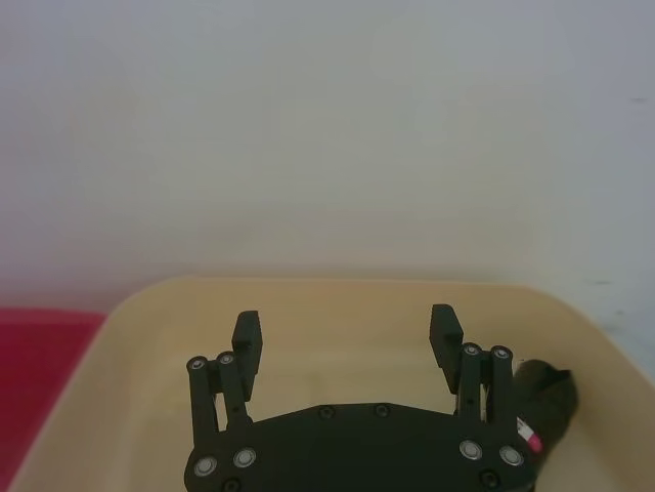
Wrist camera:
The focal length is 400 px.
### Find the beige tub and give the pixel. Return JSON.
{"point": [308, 290]}

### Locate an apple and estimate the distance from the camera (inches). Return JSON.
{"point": null, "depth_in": null}

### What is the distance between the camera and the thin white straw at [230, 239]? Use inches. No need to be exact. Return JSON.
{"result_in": null}

